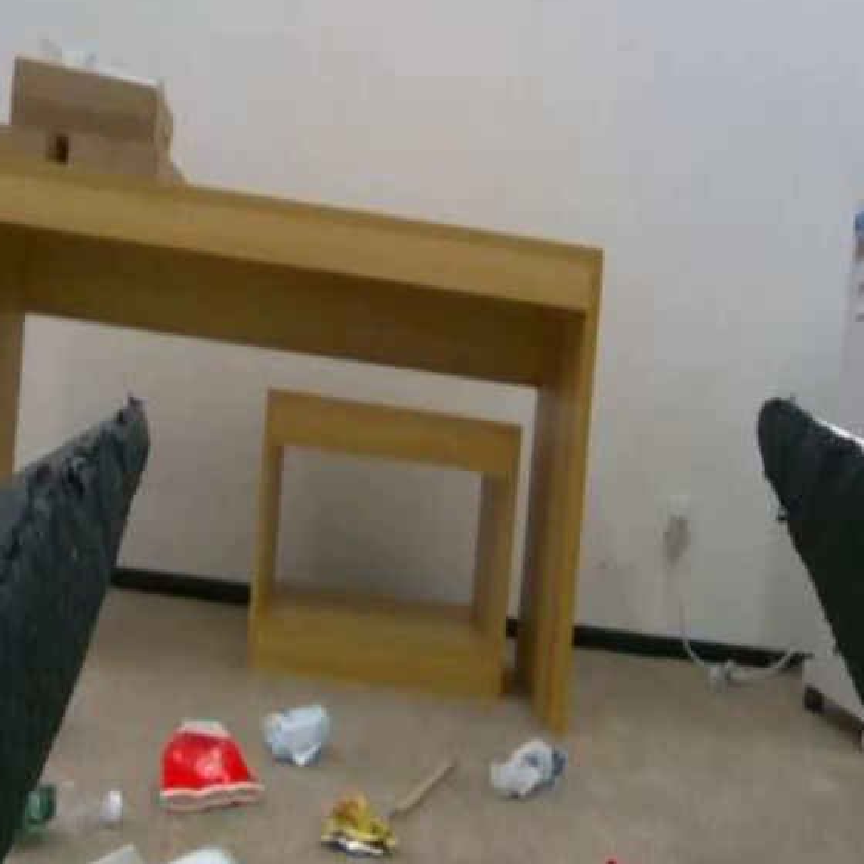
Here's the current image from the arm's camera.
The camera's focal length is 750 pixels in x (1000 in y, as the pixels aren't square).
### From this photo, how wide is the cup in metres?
0.130 meters.

